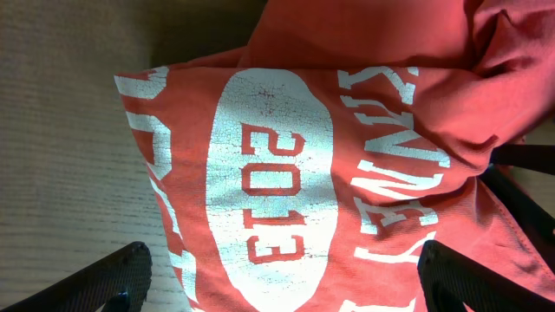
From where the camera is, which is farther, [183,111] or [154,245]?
[154,245]

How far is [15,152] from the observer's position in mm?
144

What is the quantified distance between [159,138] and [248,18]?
8.0 cm

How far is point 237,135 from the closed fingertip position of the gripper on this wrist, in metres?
0.052

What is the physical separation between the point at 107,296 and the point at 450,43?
0.189 meters

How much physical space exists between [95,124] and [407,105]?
162mm

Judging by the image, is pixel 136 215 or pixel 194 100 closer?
pixel 194 100

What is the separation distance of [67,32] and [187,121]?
82 millimetres

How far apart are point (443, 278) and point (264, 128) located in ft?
0.269

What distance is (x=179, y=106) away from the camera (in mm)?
114

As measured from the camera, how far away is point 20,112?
5.51 inches

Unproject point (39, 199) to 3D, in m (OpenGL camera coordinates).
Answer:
(-0.131, -0.023, -0.152)

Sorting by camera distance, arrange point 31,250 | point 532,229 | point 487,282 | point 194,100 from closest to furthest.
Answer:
point 487,282 < point 194,100 < point 532,229 < point 31,250

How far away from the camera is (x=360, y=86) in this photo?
14.0cm

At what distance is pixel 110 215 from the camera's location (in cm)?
16.1

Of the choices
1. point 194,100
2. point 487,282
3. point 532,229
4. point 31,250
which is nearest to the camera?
point 487,282

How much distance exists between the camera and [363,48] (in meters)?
0.148

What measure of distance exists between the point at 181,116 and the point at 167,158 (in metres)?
0.019

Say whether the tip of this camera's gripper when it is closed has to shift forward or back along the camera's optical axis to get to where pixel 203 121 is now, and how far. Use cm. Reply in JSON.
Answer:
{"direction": "forward", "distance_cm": 2.1}

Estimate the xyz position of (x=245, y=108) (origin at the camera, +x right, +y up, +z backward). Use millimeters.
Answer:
(-14, 20, -118)

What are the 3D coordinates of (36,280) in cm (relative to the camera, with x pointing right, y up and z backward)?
(-14.1, -7.2, -16.2)

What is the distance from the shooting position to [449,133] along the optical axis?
0.144 m

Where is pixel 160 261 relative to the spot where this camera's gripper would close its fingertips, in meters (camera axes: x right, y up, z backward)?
(-0.072, -0.031, -0.077)

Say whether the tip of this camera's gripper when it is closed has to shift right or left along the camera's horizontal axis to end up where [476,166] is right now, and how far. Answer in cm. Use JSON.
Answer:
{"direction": "right", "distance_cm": 10.3}

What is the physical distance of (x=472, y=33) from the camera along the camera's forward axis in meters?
0.154

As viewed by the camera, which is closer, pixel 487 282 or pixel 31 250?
pixel 487 282

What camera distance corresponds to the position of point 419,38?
15.0 cm
